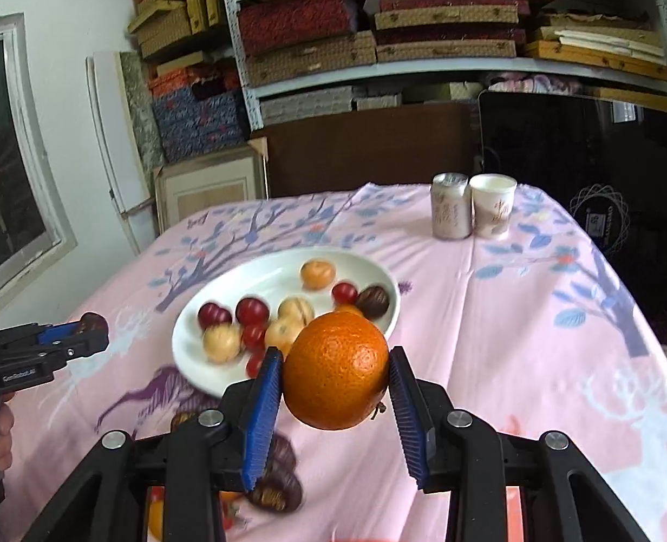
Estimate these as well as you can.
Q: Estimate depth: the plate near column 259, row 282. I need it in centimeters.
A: Looks like 44.9 centimeters.
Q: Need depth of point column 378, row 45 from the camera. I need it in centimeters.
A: Maybe 103.9 centimeters.
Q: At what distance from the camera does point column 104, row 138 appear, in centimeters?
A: Around 120.3 centimeters.
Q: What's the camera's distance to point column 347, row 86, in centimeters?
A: The depth is 118.8 centimeters.
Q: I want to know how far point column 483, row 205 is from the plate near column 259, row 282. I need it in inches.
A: 13.2 inches or so.
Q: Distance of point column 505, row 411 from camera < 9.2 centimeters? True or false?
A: false
